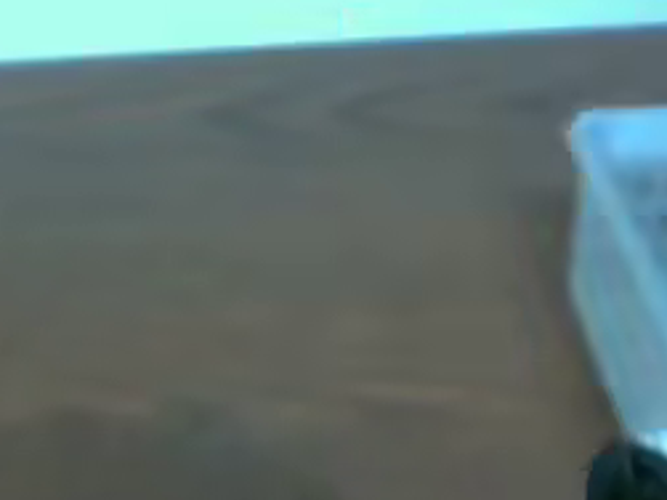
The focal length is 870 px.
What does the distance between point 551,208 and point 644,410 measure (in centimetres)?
16.6

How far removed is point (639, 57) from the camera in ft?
2.016

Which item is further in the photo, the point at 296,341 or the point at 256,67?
the point at 256,67

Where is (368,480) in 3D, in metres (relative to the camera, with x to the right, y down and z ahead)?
(0.011, 0.087, 0.345)

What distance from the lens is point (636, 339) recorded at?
0.336 m

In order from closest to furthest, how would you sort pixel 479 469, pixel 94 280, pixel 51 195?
pixel 479 469 → pixel 94 280 → pixel 51 195

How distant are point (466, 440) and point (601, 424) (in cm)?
5.4

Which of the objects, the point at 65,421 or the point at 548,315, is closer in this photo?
the point at 65,421

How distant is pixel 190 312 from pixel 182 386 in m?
0.047

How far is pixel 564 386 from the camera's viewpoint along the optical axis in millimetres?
387

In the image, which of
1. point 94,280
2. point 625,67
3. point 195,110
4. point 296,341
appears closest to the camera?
point 296,341

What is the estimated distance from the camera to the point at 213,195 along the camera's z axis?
48.9 centimetres

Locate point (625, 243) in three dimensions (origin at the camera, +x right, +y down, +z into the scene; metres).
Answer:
(0.099, -0.003, 0.324)

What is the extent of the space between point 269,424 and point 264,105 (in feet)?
0.866

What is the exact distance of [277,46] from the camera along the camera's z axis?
24.91 inches

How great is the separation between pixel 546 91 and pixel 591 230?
0.223 meters

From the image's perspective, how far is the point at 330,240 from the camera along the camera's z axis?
458 mm

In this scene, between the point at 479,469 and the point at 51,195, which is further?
the point at 51,195

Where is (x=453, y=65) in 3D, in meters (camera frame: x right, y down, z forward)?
(0.079, -0.127, 0.608)

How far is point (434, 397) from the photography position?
1.242 ft

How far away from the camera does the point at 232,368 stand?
0.388 meters

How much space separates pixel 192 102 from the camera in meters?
0.572

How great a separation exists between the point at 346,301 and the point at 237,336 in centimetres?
5.6
